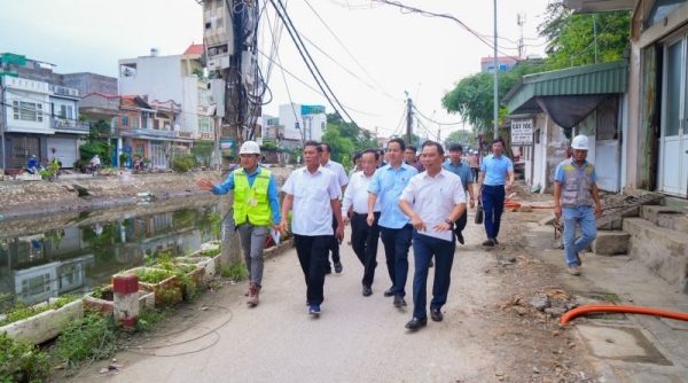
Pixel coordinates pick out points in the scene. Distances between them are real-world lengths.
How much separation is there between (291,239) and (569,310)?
208 inches

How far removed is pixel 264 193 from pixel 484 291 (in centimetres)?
275

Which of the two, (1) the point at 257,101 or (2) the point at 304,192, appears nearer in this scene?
(2) the point at 304,192

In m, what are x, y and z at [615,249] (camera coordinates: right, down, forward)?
(3.88, 0.83, 6.97)

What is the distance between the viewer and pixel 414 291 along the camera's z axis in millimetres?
4340

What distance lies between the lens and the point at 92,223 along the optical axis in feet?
68.9

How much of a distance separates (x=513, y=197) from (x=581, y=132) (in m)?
5.53

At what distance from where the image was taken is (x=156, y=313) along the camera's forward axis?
15.9 ft

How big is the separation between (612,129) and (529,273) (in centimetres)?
501

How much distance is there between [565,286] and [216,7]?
18.4 feet

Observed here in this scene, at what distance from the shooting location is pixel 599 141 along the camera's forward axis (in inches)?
403

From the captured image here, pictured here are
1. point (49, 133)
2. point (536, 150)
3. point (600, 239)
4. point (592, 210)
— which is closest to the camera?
point (592, 210)

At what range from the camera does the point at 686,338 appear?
12.8 feet

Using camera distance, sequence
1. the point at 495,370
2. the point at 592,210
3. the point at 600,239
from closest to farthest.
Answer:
the point at 495,370 < the point at 592,210 < the point at 600,239

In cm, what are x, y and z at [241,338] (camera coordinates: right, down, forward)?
(-90, 129, 427)

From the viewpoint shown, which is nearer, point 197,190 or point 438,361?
point 438,361

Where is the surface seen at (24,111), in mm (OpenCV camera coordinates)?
(-21316, -5319, 32500)

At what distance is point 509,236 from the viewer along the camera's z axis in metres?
9.16

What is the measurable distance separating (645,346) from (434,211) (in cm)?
193

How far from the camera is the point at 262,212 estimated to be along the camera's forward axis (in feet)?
17.1

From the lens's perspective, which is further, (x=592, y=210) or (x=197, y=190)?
(x=197, y=190)

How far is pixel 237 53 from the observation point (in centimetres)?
668

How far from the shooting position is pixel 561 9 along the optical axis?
20938 mm
